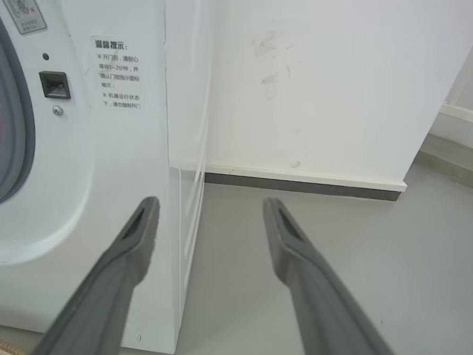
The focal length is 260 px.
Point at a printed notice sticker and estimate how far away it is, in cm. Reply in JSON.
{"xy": [118, 62], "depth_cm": 18.6}
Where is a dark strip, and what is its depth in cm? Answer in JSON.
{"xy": [214, 178], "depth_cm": 93.9}
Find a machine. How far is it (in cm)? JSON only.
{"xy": [38, 97], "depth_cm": 22.9}
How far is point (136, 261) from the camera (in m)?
0.085
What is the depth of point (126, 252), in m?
0.083
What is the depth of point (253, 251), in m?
0.705
